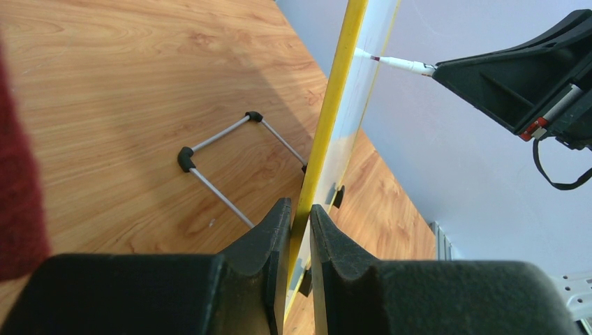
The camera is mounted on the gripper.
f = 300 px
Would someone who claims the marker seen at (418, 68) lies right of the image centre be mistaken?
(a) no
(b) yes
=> (a) no
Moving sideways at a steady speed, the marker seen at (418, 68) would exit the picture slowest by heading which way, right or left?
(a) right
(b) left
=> (b) left
